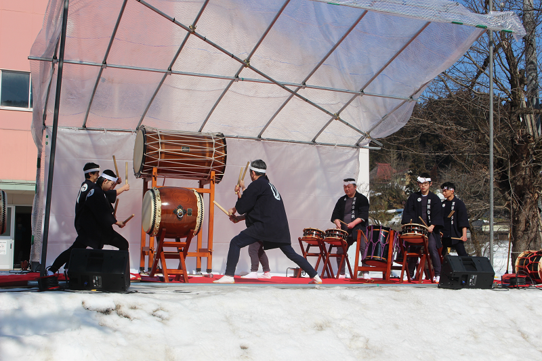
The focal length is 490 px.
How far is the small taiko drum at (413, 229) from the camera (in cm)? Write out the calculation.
Endpoints: (401, 229), (427, 229)
Physical span ≈ 32.9 cm
Apparent span = 427 - 401 = 26 px
Distance from the camera = focal length * physical span / apparent span = 490 * 32.9 / 26 = 620.0 cm
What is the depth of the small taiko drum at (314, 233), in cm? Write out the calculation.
Endpoints: (303, 232), (325, 233)
Physical span ≈ 31.3 cm
Apparent span = sqrt((325 - 303)^2 + (233 - 232)^2) = 22 px
Distance from the camera = focal length * physical span / apparent span = 490 * 31.3 / 22 = 697.1 cm
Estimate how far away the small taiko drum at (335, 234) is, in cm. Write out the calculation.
Endpoints: (325, 232), (348, 235)
Physical span ≈ 32.1 cm
Apparent span = sqrt((348 - 325)^2 + (235 - 232)^2) = 23 px
Distance from the camera = focal length * physical span / apparent span = 490 * 32.1 / 23 = 683.9 cm
